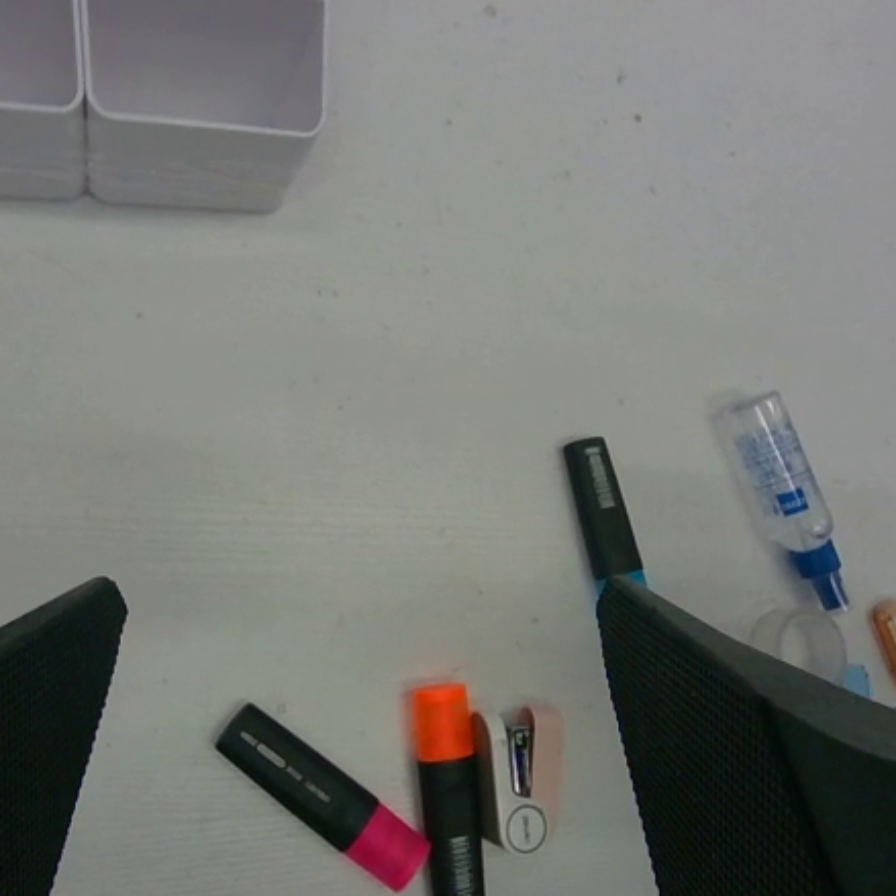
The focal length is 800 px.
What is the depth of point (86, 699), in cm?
13.5
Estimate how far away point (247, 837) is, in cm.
34.4
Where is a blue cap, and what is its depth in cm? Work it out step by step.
Position in the image: (819, 566)
Edges: (813, 550), (830, 611)
Size in pixels = sqrt((830 - 813)**2 + (611 - 550)**2) = 63 px
Physical size ~ 3.7 cm
Depth = focal length * physical size / size in pixels = 800 * 3.7 / 63 = 47.0 cm
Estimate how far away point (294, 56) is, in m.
0.339
